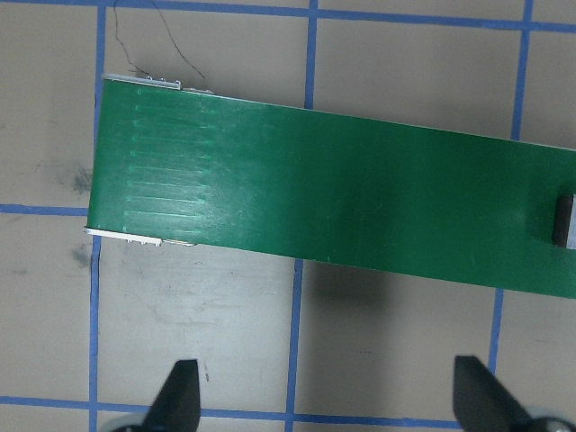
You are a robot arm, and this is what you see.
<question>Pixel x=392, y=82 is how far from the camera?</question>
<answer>It's about 48.1 cm away.</answer>
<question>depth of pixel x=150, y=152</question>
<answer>Somewhere near 41.6 cm.</answer>
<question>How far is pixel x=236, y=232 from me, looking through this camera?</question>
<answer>41.9 cm from the camera.</answer>
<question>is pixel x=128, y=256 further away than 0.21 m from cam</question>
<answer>Yep.</answer>
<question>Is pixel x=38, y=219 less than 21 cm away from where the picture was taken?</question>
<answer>Nope.</answer>
